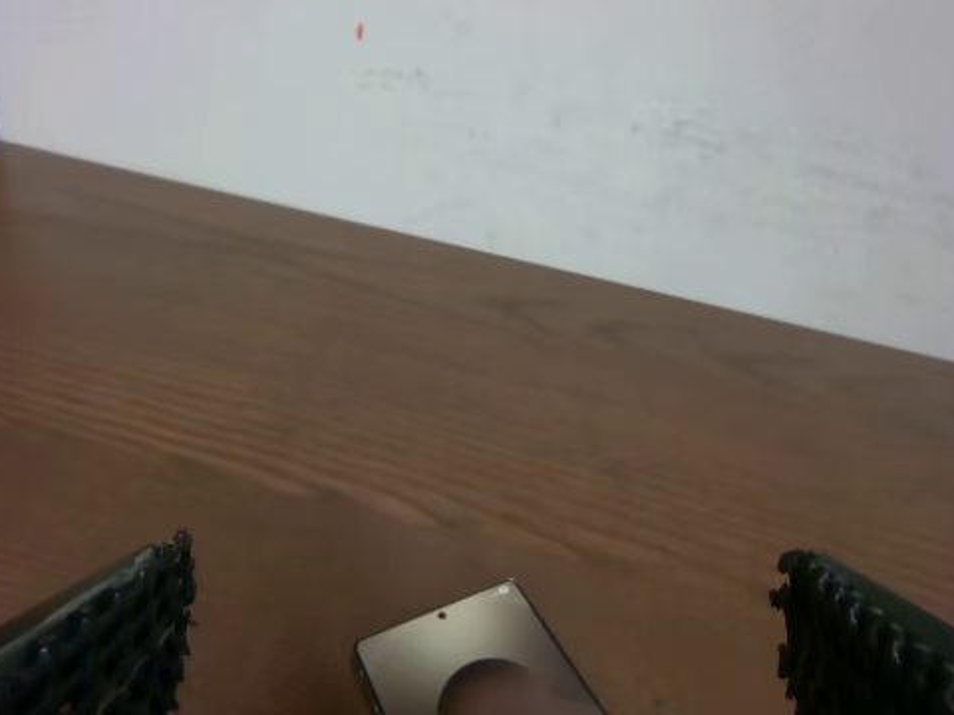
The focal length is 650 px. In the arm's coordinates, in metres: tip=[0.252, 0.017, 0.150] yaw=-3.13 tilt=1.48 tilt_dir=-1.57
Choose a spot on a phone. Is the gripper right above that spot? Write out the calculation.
Phone: at (468, 662)
Where the gripper would land: below the picture
Error right in the picture: about 0.018 m
Error up in the picture: about 0.089 m
Picture right, in the arm's axes = (cos(yaw), sin(yaw)) = (cos(-3.13), sin(-3.13)) = (-1.000, -0.012)
Picture up, in the arm's axes = (-sin(yaw), cos(yaw)) = (0.012, -1.000)
Move = error right * picture right + error up * picture up = 0.018 * (-1.000, -0.012) + 0.089 * (0.012, -1.000) = (-0.017, -0.089) m
New position = tip + move = (0.252, 0.017) + (-0.017, -0.089) = (0.235, -0.072) m
Length of the move = sqrt((-0.017)^2 + (-0.089)^2) = 0.091 m
Lined up (within 0.02 m)? 0.091 >= 0.02, so no
